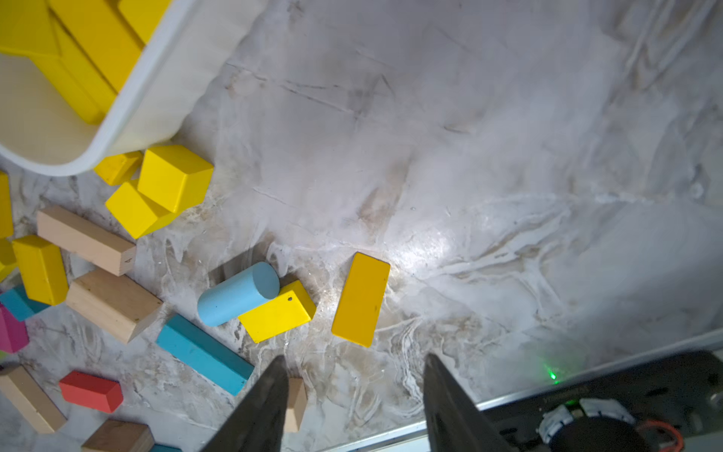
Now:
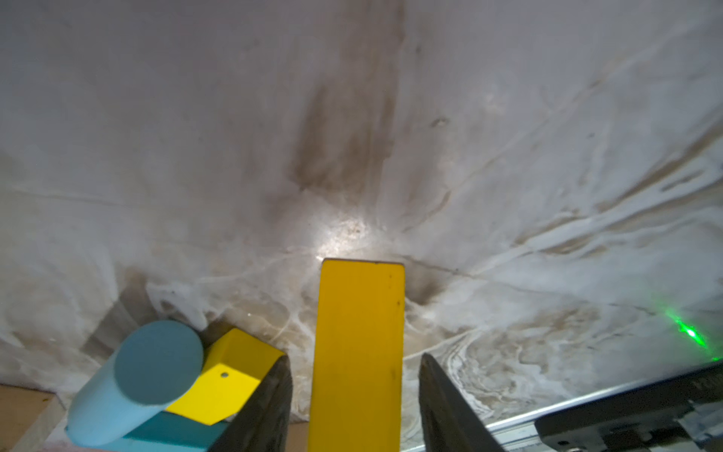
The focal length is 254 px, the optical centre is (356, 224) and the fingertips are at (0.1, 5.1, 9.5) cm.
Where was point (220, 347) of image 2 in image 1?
[291, 286]
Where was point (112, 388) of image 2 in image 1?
[249, 280]
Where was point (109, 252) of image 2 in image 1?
[268, 222]
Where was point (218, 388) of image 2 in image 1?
[280, 311]
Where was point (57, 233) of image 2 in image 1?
[252, 207]
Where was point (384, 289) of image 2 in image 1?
[379, 274]
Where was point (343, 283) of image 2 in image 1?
[362, 263]
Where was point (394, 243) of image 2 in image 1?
[387, 252]
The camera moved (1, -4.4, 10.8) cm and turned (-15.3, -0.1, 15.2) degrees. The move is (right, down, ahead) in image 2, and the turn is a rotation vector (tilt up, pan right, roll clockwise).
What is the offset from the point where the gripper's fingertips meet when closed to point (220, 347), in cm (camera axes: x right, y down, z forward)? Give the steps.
In image 1: (291, 286)
Lens distortion: small
With the camera's turn undone = (291, 286) rotated by (15.3, 0.1, -15.2) degrees = (303, 232)
Disparity in y = 232 - 347 = -115 px
Pixels from centre = 232 - 224 = 8 px
Depth = (focal length * move down - pixels from centre * move ahead) / disparity = (254 * (-4.4) - 8 * 10.8) / (-115) = (-1117.6 - 86.4) / (-115) = -1204 / (-115) = 10.5 cm
Right of the camera ≈ -5.6 cm
Down from the camera ≈ 4.8 cm
Offset = (right, down, depth) - fingertips = (-5.6, 4.8, 10.5) - (0.1, 5.1, 9.5) = (-5.7, -0.3, 1.0) cm
Would closing now pinch that exact spot? no
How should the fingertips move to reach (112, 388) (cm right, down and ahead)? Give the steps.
In image 1: (249, 280)
Lens distortion: small
With the camera's turn undone = (249, 280) rotated by (15.3, 0.1, -15.2) degrees = (262, 237)
Disparity in y = 237 - 388 = -151 px
Pixels from centre = 237 - 224 = 13 px
Depth = (focal length * move down - pixels from centre * move ahead) / disparity = (254 * (-4.4) - 13 * 10.8) / (-151) = (-1117.6 - 140.4) / (-151) = -1258 / (-151) = 8.3 cm
Right of the camera ≈ -8.1 cm
Down from the camera ≈ 5.0 cm
Offset = (right, down, depth) - fingertips = (-8.1, 5.0, 8.3) - (0.1, 5.1, 9.5) = (-8.2, -0.1, -1.2) cm
Would closing now pinch that exact spot? no
